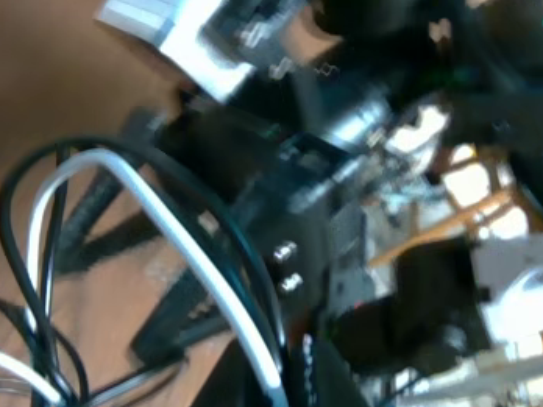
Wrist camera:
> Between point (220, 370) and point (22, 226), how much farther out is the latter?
0.252 m
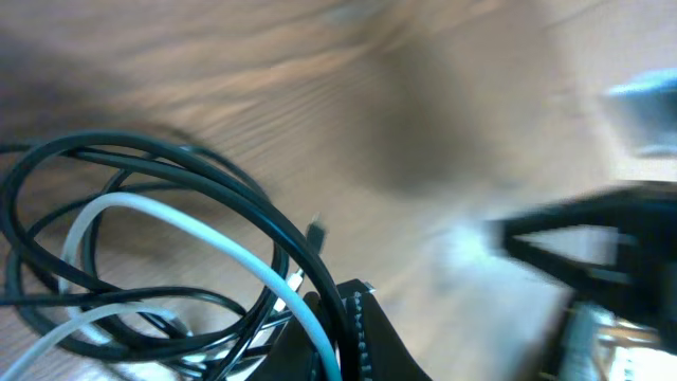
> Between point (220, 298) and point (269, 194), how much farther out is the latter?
0.039 m
